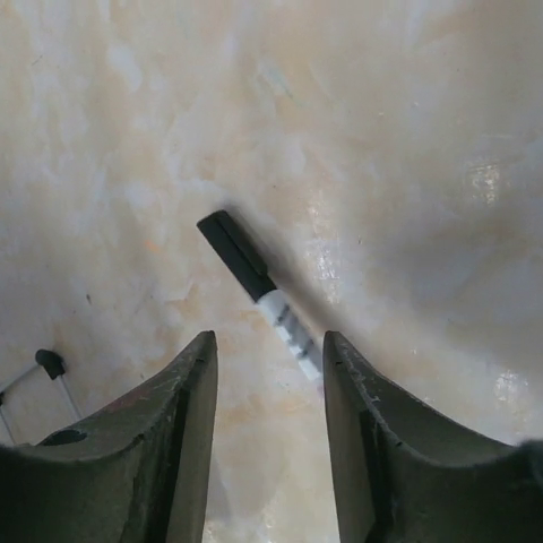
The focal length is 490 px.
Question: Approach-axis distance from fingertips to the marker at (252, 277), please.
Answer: 38 millimeters

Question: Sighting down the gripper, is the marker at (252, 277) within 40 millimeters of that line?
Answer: yes

